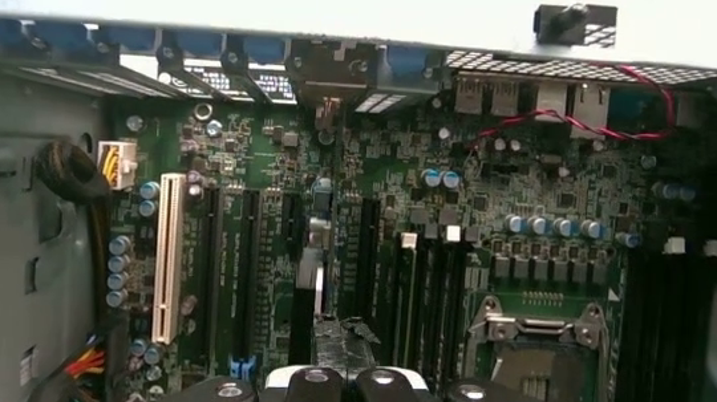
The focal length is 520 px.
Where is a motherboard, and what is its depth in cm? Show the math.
Pixel: (468, 236)
Opposite edges: (110, 244), (628, 257)
Size in the image = sqrt((628 - 110)^2 + (257 - 244)^2) = 518 px
Physical size ≈ 27.3 cm
Distance = focal length * physical size / size in the image = 520 * 27.3 / 518 = 27.4 cm
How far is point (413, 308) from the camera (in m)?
0.27
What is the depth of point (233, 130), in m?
0.27
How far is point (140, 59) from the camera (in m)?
0.18
